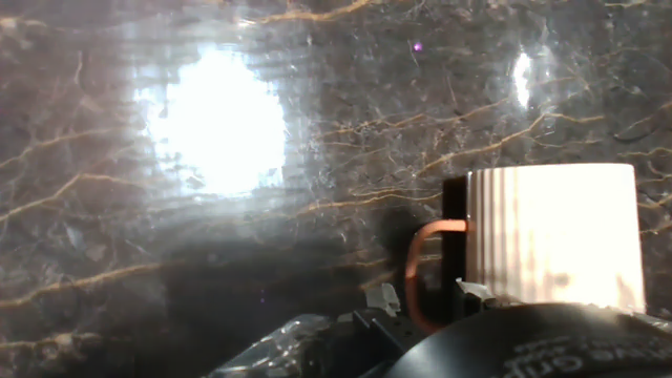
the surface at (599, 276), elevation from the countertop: 74 mm
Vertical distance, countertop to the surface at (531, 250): 64 mm
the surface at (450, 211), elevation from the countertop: 0 mm
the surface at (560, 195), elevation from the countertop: 69 mm
